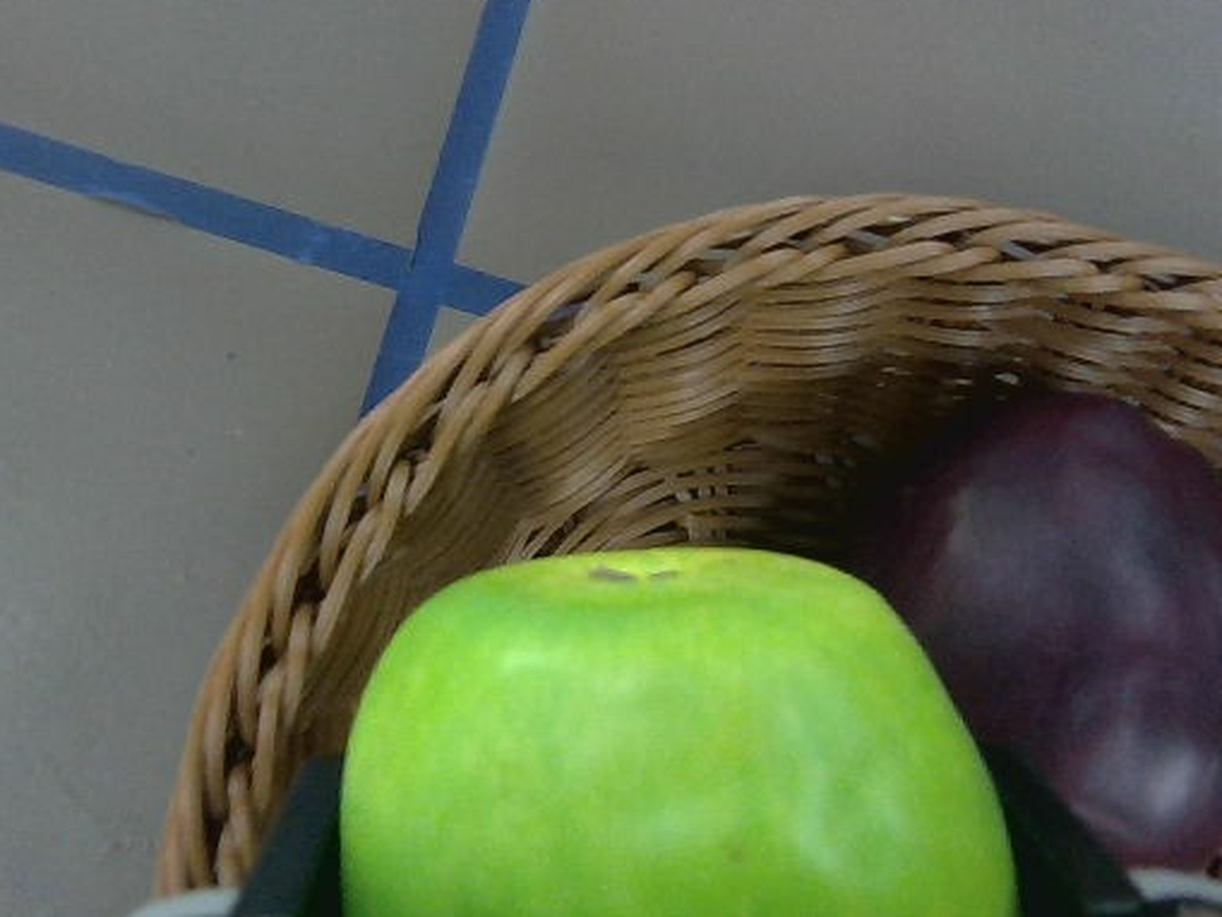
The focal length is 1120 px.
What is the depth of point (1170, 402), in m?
0.222
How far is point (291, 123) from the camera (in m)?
0.252
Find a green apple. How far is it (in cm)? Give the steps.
Pixel: (668, 752)
Opposite edges: (346, 754), (978, 754)
Span in pixels = 978 - 346 = 632 px
True span ≈ 8.1 cm
Depth = focal length × true span / span in pixels = 1120 × 8.1 / 632 = 14.4 cm
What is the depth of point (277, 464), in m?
0.245
